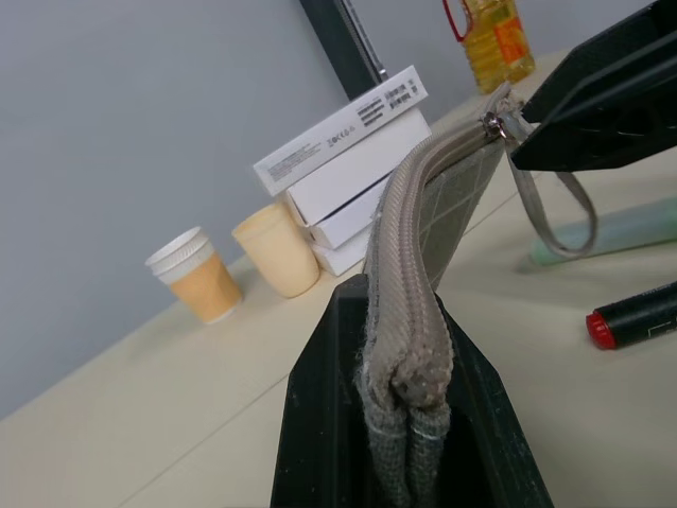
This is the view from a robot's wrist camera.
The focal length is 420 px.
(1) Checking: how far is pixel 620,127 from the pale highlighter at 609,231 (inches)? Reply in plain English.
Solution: Somewhere around 5.6 inches.
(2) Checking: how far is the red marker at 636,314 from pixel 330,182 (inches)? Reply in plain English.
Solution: Somewhere around 10.8 inches.
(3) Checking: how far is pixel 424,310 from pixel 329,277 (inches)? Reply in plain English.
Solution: Somewhere around 14.0 inches.
